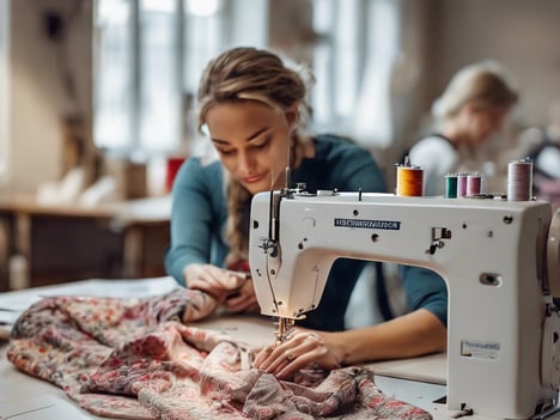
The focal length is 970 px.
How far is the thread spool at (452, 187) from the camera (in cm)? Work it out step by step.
Opposite edges: (451, 174), (451, 198)
True span ≈ 3.6 cm
Span in pixels = 198 - 174 = 24 px
Distance = focal length × true span / span in pixels = 970 × 3.6 / 24 = 145.5 cm
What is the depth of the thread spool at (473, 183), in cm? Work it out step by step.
Opposite edges: (474, 173), (474, 196)
True span ≈ 3.3 cm
Span in pixels = 196 - 173 = 23 px
Distance = focal length × true span / span in pixels = 970 × 3.3 / 23 = 139.2 cm
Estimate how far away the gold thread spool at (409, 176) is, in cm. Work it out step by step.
Opposite edges: (408, 155), (408, 196)
True span ≈ 6.3 cm
Span in pixels = 196 - 155 = 41 px
Distance = focal length × true span / span in pixels = 970 × 6.3 / 41 = 149.0 cm
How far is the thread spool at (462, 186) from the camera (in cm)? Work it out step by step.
Opposite edges: (462, 173), (461, 197)
True span ≈ 3.6 cm
Span in pixels = √((462 - 461)² + (197 - 173)²) = 24 px
Distance = focal length × true span / span in pixels = 970 × 3.6 / 24 = 145.5 cm
